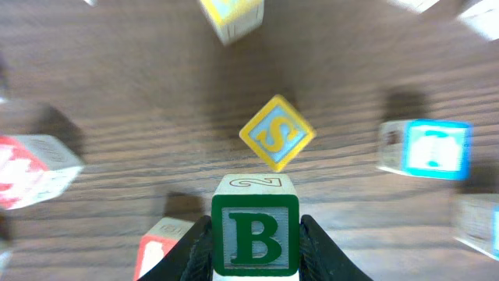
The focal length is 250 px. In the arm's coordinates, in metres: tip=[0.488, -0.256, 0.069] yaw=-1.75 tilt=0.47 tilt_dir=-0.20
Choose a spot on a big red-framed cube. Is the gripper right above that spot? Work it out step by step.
Big red-framed cube: pixel (161, 237)
Where the gripper would land: (248, 230)
Error right in the picture ≈ -0.046 m
Error up in the picture ≈ -0.020 m
Picture right, in the arm's axes = (cos(yaw), sin(yaw)) = (cos(-1.75), sin(-1.75)) = (-0.178, -0.984)
Picture up, in the arm's axes = (-sin(yaw), cos(yaw)) = (0.984, -0.178)
Move = error right × picture right + error up × picture up = -0.046 × (-0.178, -0.984) + (-0.020) × (0.984, -0.178) = (-0.011, 0.049) m
New position = tip + move = (0.488, -0.256) + (-0.011, 0.049) = (0.477, -0.207) m
Distance to move = √((-0.011)² + 0.049²) = 0.050 m
Lined up (within 0.02 m)? 0.050 ≥ 0.02, so no
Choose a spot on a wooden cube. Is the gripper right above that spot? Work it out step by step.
Wooden cube: pixel (255, 215)
Where the gripper would land: (248, 230)
Error right in the picture ≈ 0.002 m
Error up in the picture ≈ 0.010 m
Picture right, in the arm's axes = (cos(yaw), sin(yaw)) = (cos(-1.75), sin(-1.75)) = (-0.178, -0.984)
Picture up, in the arm's axes = (-sin(yaw), cos(yaw)) = (0.984, -0.178)
Move = error right × picture right + error up × picture up = 0.002 × (-0.178, -0.984) + 0.010 × (0.984, -0.178) = (0.009, -0.004) m
New position = tip + move = (0.488, -0.256) + (0.009, -0.004) = (0.497, -0.260) m
Distance to move = √(0.009² + (-0.004)²) = 0.010 m
Lined up (within 0.02 m)? 0.010 < 0.02, so yes
